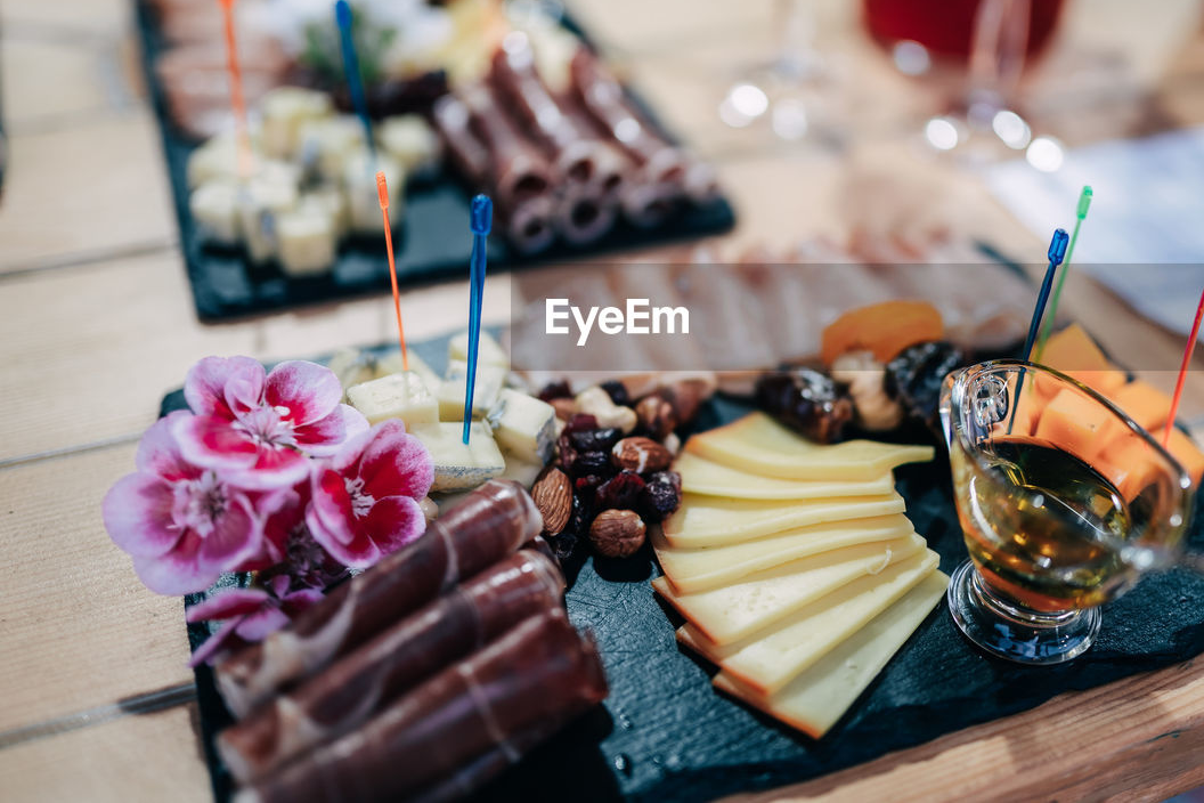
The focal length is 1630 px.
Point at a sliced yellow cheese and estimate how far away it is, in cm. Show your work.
Pixel: (782, 587)
Edges: (686, 619), (926, 543)
Apparent size = √((926 - 686)² + (619 - 543)²) = 252 px
Real size ≈ 6.4 cm
Depth = focal length × real size / apparent size = 1630 × 6.4 / 252 = 41.4 cm
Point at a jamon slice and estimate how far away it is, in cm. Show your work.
Pixel: (384, 593)
Edges: (224, 698), (530, 500)
Apparent size = √((530 - 224)² + (698 - 500)²) = 364 px
Real size ≈ 8.5 cm
Depth = focal length × real size / apparent size = 1630 × 8.5 / 364 = 38.1 cm
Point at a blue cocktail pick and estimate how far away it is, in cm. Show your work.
Pixel: (476, 301)
Edges: (464, 444), (482, 195)
Apparent size = √((482 - 464)² + (444 - 195)²) = 250 px
Real size ≈ 6.3 cm
Depth = focal length × real size / apparent size = 1630 × 6.3 / 250 = 41.1 cm
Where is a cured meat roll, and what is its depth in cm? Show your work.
Pixel: (392, 663)
Edges: (229, 762), (556, 567)
Apparent size = √((556 - 229)² + (762 - 567)²) = 381 px
Real size ≈ 8.6 cm
Depth = focal length × real size / apparent size = 1630 × 8.6 / 381 = 36.8 cm
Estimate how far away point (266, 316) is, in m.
0.53
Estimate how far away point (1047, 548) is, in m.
0.39
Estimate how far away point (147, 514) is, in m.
0.38
